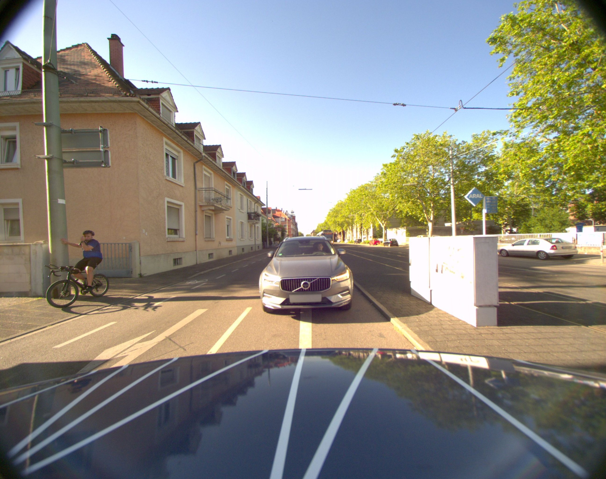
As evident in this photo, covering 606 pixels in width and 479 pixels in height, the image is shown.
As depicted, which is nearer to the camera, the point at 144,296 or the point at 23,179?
the point at 144,296

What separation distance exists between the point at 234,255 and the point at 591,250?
1081 inches

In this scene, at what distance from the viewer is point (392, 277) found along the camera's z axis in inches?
323

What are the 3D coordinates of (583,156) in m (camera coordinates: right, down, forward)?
(16.66, -5.08, 12.68)

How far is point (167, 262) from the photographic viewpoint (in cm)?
1108

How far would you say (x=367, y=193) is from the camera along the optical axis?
41031 mm

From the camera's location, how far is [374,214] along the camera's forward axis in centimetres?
4579

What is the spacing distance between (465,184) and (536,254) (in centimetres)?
1381

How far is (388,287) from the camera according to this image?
6.66 metres

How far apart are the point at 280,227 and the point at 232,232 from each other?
40346 millimetres

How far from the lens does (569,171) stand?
1306 centimetres

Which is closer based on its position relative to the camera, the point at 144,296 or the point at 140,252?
the point at 144,296

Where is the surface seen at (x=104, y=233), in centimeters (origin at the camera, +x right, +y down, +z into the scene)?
(-866, -36, 922)

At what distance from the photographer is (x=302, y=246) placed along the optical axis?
5620 mm

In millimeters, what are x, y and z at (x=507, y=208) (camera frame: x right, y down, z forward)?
(39888, -6557, 41723)

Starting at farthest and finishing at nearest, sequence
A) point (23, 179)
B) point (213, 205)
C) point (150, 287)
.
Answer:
1. point (213, 205)
2. point (23, 179)
3. point (150, 287)

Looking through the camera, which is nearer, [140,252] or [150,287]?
[150,287]

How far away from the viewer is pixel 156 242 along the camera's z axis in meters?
10.4

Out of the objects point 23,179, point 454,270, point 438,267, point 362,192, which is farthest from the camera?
point 362,192

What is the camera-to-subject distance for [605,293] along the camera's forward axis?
214 inches

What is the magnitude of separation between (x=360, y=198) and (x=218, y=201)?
34813 mm

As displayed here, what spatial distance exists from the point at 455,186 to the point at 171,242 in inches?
1233

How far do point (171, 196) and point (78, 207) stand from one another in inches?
143
